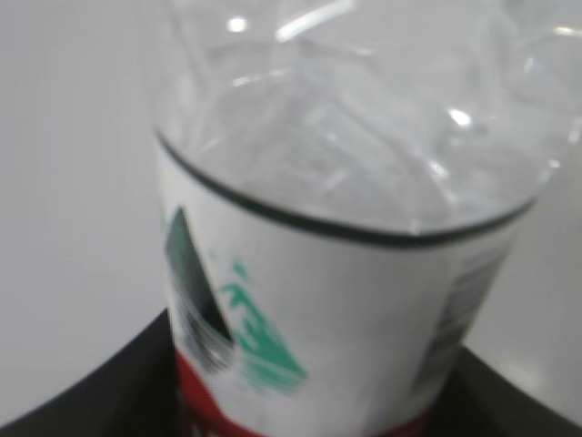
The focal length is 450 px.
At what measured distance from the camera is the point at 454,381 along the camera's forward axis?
0.083 m

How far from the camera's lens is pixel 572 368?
185mm

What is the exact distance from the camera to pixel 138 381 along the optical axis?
3.16 inches

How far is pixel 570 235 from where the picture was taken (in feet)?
0.600

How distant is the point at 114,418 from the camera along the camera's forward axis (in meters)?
0.069

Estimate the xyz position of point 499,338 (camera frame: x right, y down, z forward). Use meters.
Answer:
(0.103, 0.066, 0.222)

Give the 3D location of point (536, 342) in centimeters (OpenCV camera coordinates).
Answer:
(10.9, 6.2, 20.1)

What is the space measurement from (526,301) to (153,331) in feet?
0.576

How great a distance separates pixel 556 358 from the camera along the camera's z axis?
19.1 cm

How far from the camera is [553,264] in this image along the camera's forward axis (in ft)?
0.627

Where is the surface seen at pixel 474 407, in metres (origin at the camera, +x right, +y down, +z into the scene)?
(0.030, 0.034, 0.075)

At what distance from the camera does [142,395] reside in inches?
3.12

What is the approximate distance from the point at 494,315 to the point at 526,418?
0.553ft

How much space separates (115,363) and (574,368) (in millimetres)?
182

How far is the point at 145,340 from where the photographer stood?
9.4 cm
